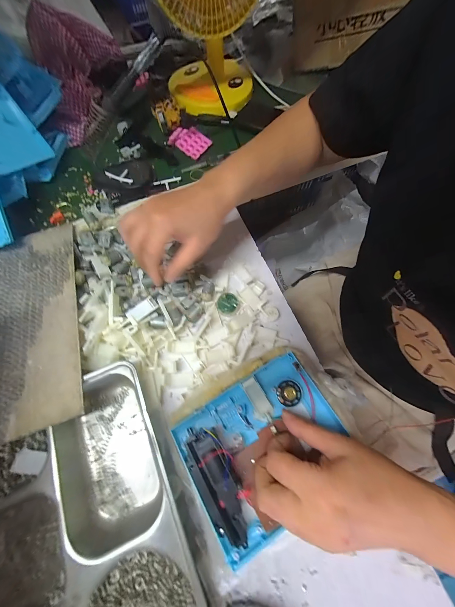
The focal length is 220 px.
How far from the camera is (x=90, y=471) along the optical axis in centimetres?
25.9

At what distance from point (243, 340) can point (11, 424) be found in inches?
11.04

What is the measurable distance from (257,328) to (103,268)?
0.25m

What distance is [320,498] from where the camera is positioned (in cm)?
16.6

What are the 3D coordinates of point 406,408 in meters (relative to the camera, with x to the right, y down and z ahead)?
(0.258, 0.152, 0.318)

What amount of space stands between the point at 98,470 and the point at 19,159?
50.2 centimetres

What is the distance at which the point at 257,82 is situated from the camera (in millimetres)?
536

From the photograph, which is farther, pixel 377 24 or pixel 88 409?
pixel 377 24

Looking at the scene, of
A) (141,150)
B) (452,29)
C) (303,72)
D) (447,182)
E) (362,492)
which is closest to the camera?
(362,492)

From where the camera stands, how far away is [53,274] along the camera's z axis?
0.32 metres

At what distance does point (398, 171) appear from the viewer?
1.017 ft

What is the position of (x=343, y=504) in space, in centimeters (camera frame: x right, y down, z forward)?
(8.5, 14.8, 16.3)

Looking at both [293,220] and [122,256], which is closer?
[122,256]

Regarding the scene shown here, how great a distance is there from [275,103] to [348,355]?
0.56 m

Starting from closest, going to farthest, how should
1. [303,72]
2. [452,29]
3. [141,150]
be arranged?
[452,29]
[141,150]
[303,72]

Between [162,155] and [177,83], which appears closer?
[162,155]

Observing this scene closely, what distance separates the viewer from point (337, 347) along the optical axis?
37.2 cm

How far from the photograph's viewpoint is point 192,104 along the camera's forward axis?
49.0 centimetres

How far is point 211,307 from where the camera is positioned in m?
0.32

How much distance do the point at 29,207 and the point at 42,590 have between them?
53.4cm

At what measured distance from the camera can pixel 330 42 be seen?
1.637ft

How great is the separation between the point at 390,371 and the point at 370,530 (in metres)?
0.23

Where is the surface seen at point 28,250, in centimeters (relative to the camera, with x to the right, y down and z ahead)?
(-31.0, -8.3, 34.4)
